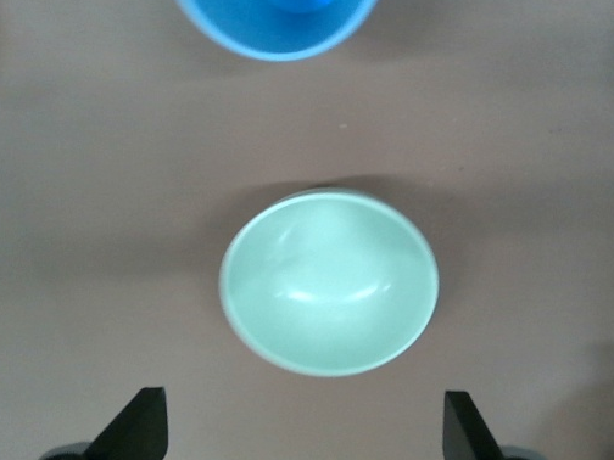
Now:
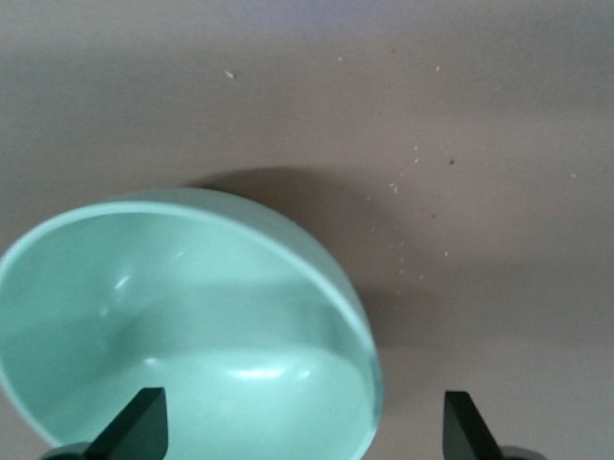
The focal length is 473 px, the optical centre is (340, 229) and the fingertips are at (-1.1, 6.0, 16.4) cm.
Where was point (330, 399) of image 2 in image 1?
[404, 298]
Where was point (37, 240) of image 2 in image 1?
[250, 229]
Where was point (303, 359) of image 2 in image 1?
[384, 278]
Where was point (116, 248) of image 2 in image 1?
[282, 218]
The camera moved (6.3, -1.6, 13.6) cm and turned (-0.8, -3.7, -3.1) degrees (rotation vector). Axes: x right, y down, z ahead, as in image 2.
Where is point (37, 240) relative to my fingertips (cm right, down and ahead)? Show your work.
Match in image 1: (250, 229)
Lens distortion: small
Without the rotation = (250, 229) rotated by (0.8, 3.7, 3.1) degrees = (282, 218)
Parallax in x = 282 - 37 = 245 px
Pixels from centre = 282 - 340 = -58 px
Depth = (focal length * move right - pixels from centre * move ahead) / parallax = (473 * 6.3 - (-58) * 13.6) / 245 = (2979.9 - (-788.8)) / 245 = 3768.7 / 245 = 15.4 cm
Right of the camera = (x - centre x) * depth / focal length = (37 - 340) * 15.4 / 473 = -9.9 cm
Down from the camera = (y - centre y) * depth / focal length = (240 - 229) * 15.4 / 473 = 0.4 cm
Offset = (right, down, depth) - fingertips = (-9.9, 0.4, 15.4) - (-1.1, 6.0, 16.4) = (-8.8, -5.6, -1.0) cm
Would closing now pinch that exact spot? no
